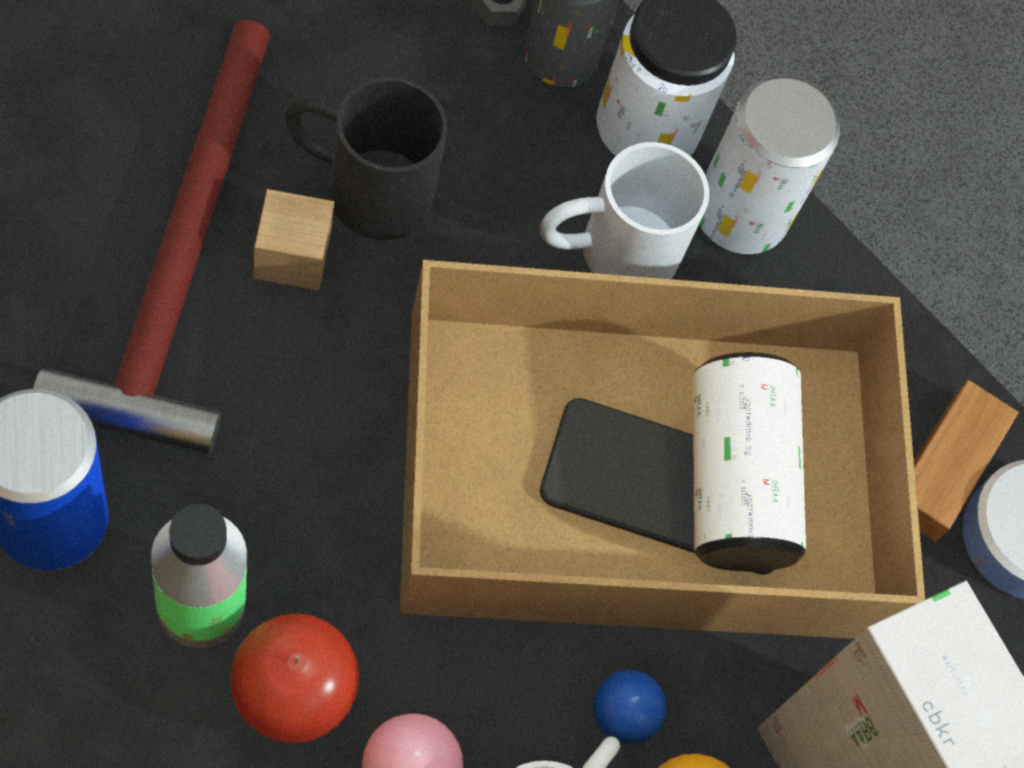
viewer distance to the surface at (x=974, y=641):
0.915 m.
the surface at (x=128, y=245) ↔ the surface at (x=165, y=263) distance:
0.043 m.
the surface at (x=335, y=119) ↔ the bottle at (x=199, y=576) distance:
0.322 m.
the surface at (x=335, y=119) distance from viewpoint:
1.147 m.
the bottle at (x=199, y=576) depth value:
0.977 m.
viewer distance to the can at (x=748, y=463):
1.084 m.
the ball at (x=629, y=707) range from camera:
1.050 m.
